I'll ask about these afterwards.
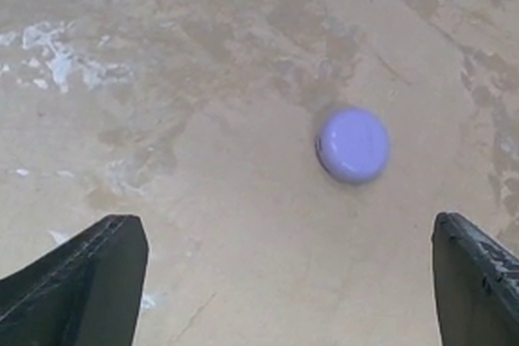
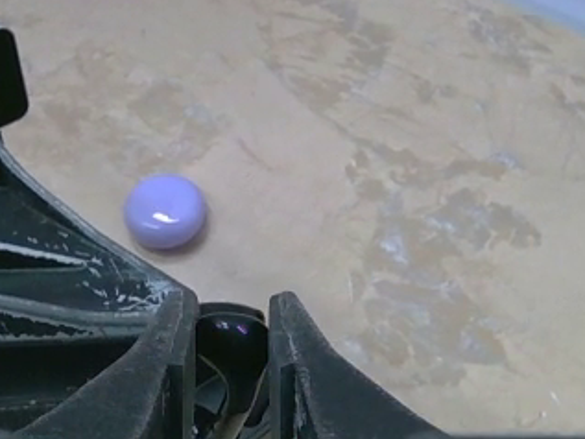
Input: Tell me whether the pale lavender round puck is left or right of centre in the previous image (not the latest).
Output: right
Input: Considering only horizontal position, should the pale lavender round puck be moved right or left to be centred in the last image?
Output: right
